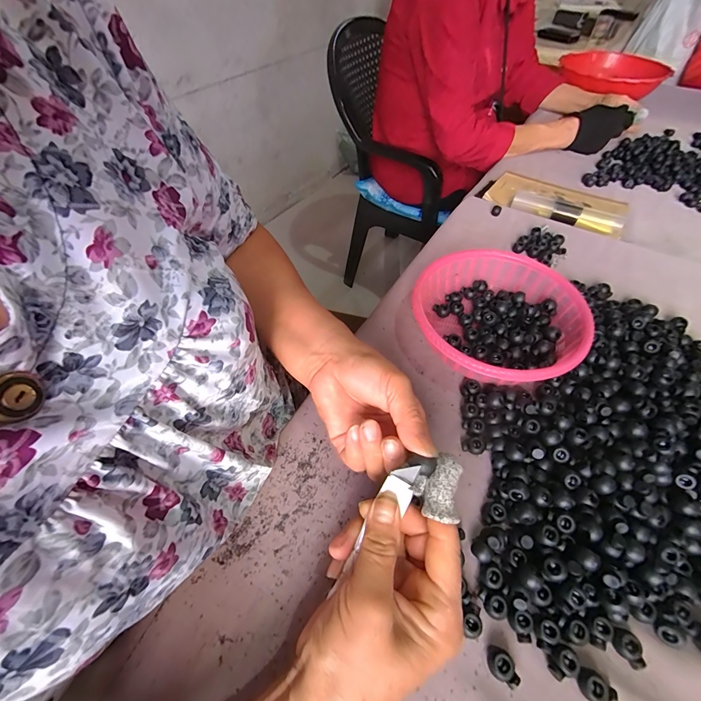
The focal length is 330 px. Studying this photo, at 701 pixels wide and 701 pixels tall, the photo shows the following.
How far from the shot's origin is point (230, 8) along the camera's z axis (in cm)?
99.7

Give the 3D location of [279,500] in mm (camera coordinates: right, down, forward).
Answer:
(-59, 125, 277)

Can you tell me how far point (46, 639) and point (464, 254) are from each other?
42.1 cm

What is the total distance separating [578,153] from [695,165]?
0.623 feet

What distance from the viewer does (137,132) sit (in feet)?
0.606

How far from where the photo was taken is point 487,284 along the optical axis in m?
0.400

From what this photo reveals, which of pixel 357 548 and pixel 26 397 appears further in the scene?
pixel 357 548

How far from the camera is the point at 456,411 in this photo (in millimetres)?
320

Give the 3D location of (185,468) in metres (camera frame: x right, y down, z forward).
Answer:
(-0.104, 0.074, 0.209)

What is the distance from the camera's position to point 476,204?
0.536m

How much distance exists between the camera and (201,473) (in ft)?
0.740

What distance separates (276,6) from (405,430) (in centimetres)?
152.1

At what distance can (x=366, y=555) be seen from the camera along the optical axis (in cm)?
18.6

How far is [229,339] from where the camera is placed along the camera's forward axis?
0.700ft

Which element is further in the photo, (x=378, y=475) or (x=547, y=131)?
(x=547, y=131)

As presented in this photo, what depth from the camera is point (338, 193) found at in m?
1.743

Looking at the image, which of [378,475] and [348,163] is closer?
[378,475]

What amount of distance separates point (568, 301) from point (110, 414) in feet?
1.321

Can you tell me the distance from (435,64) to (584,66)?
0.522 metres

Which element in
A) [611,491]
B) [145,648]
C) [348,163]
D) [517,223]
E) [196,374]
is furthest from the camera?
[348,163]

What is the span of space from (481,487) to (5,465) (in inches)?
11.68

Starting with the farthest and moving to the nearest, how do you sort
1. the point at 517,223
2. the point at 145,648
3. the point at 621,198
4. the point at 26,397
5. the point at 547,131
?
the point at 547,131 > the point at 621,198 > the point at 517,223 > the point at 145,648 > the point at 26,397

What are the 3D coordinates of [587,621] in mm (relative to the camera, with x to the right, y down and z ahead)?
(156, 179, 220)
